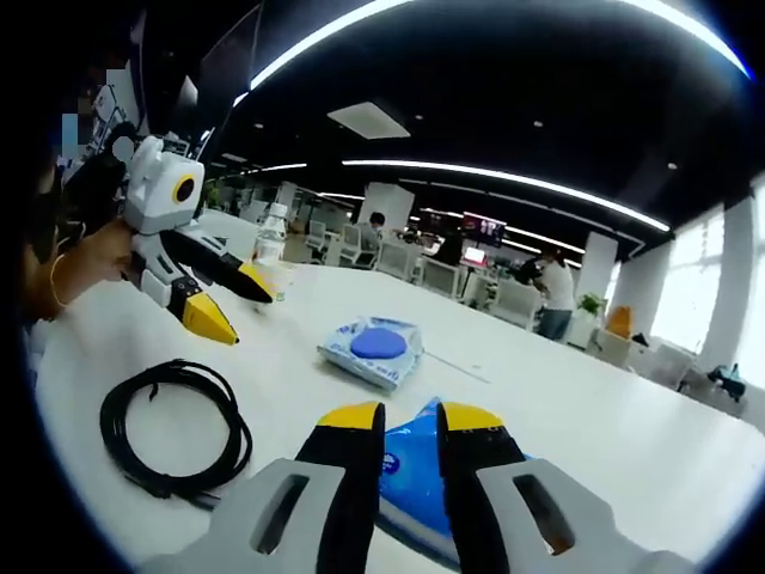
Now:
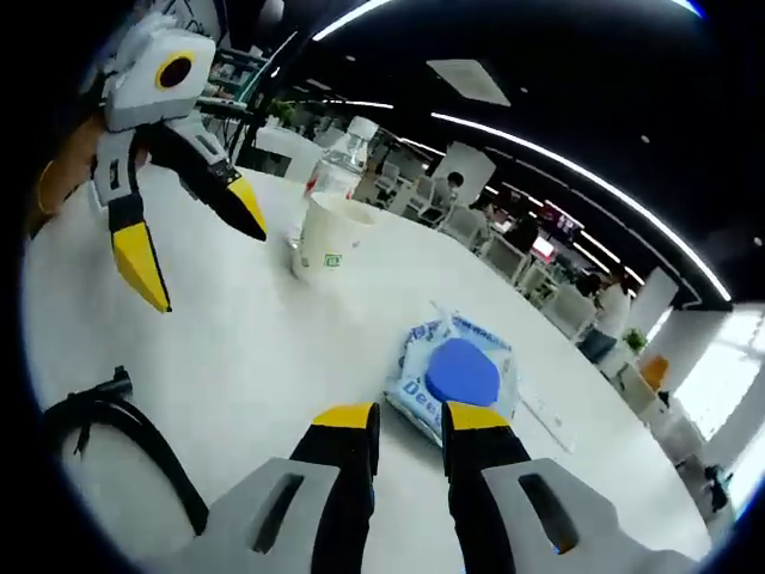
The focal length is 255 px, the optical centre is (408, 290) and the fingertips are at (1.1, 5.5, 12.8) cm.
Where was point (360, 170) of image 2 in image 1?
[283, 236]
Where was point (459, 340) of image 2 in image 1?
[374, 329]
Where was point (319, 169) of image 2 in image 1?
[258, 243]
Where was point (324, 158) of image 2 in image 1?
[259, 235]
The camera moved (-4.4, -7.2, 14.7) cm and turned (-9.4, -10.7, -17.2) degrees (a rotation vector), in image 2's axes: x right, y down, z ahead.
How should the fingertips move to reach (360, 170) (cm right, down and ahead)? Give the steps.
Match in image 1: (283, 236)
Lens distortion: small
With the camera's turn undone = (283, 236) rotated by (9.4, 10.7, 17.2) degrees = (359, 168)
Shift in y = 168 - 170 = -2 px, too small to triangulate
Estimated depth ~ 27.1 cm
Right of the camera ~ -5.7 cm
Down from the camera ~ -14.2 cm
From the fingertips = (right, down, depth) - fingertips = (-5.7, -14.2, 27.1) - (1.1, 5.5, 12.8) = (-6.8, -19.7, 14.3) cm
Between the fingers? no
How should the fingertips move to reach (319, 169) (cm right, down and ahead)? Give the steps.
Match in image 1: (258, 243)
Lens distortion: too large to triangulate
Estimated depth ~ 25.3 cm
Right of the camera ~ -10.2 cm
Down from the camera ~ -13.9 cm
From the fingertips = (right, down, depth) - fingertips = (-10.2, -13.9, 25.3) - (1.1, 5.5, 12.8) = (-11.3, -19.4, 12.5) cm
Between the fingers? no
